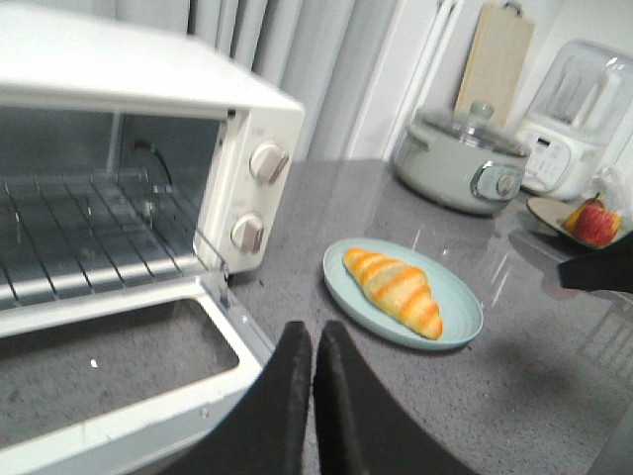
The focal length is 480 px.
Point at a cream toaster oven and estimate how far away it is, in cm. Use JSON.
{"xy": [145, 148], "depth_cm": 52.4}
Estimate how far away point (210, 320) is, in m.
0.411
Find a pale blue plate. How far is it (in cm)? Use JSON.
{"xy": [460, 309], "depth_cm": 59.0}
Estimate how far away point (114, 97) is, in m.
0.329
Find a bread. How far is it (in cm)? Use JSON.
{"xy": [392, 284], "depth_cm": 54.7}
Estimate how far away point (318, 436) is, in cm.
9.3
